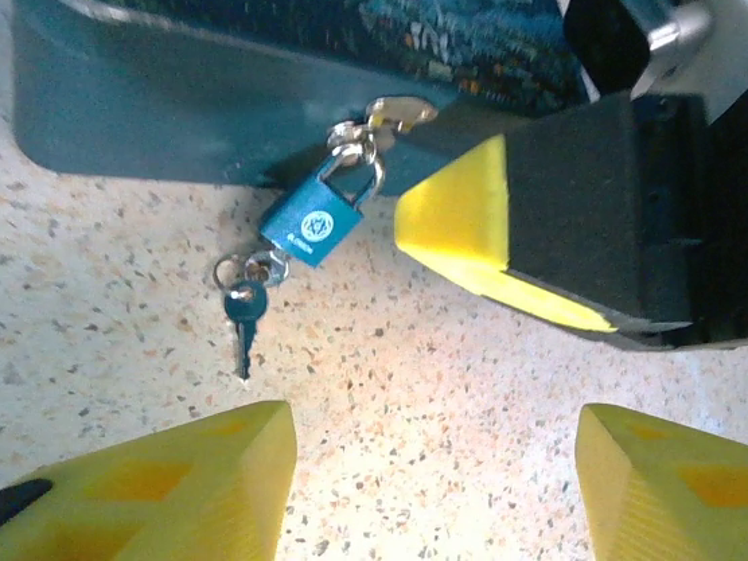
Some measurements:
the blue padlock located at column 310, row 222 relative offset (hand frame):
Left by 4 cm, up by 0 cm, forward by 8 cm.
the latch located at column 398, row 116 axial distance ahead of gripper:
8 cm.
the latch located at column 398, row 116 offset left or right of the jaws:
Left by 1 cm.
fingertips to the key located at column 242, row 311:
9 cm.
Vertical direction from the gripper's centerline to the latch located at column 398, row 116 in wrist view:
Up.
